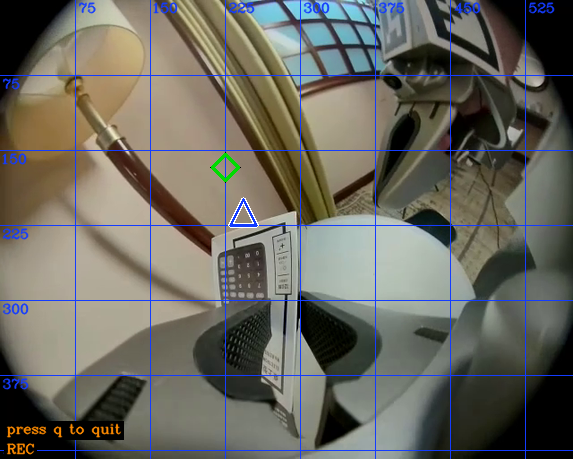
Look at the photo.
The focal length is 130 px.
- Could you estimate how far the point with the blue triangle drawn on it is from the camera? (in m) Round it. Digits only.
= 0.71
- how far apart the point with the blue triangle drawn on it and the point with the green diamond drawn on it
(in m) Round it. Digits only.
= 0.24
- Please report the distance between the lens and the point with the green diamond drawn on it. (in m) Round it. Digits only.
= 0.57
